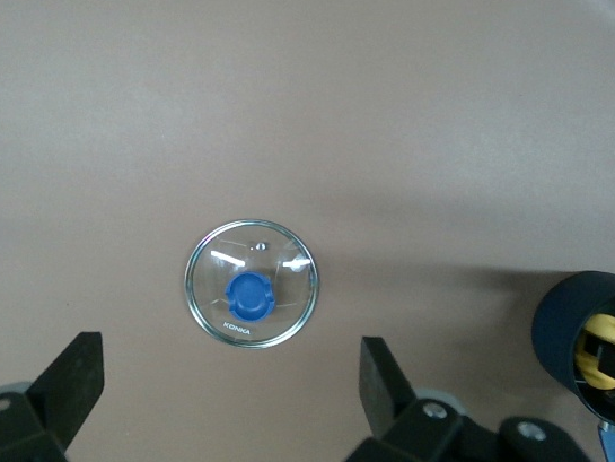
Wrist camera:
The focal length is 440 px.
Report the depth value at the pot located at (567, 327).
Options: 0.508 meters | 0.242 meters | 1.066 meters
0.508 meters
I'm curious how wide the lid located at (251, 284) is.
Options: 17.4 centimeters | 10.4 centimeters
17.4 centimeters
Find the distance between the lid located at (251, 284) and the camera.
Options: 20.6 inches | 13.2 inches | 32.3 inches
20.6 inches
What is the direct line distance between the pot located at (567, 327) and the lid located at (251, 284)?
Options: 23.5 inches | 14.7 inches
14.7 inches
